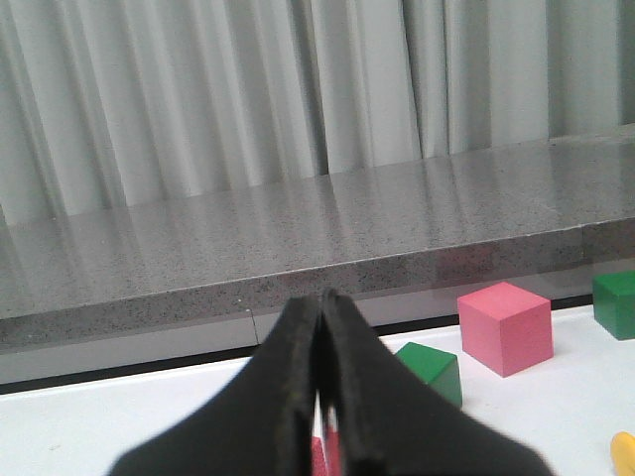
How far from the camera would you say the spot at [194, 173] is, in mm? Estimated at 1134 mm.
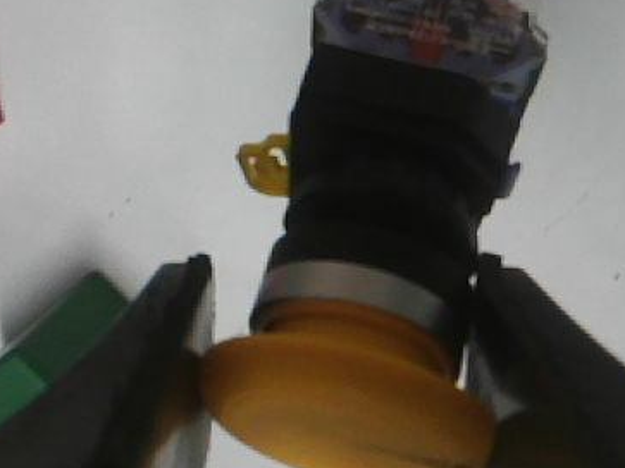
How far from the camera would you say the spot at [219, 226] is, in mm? Estimated at 254 mm.
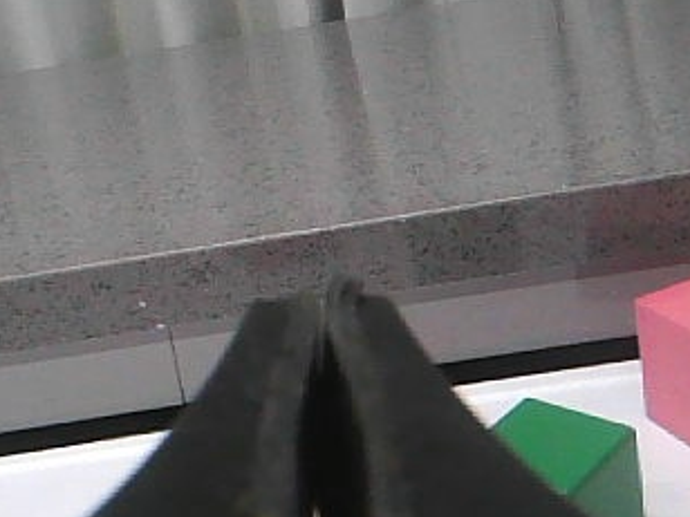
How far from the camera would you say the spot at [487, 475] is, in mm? Estimated at 81 mm.
